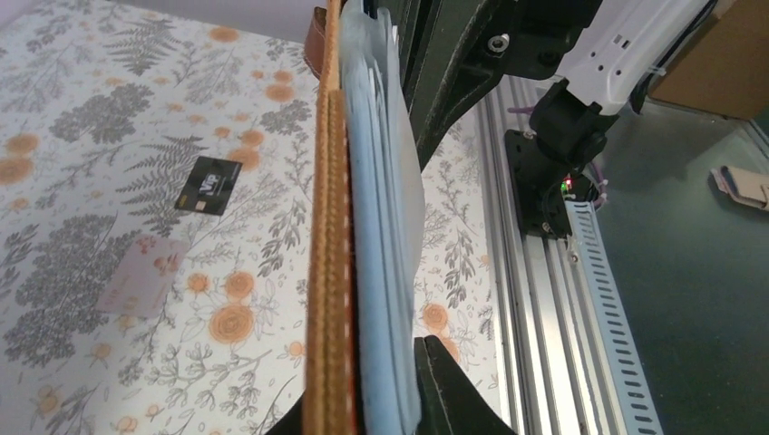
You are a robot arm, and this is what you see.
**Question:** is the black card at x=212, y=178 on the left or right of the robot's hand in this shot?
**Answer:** left

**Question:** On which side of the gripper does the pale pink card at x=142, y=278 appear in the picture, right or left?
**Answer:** left

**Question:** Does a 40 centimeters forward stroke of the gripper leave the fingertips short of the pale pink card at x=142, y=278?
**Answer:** No

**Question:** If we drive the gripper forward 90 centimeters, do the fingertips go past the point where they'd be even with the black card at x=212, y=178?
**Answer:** Yes

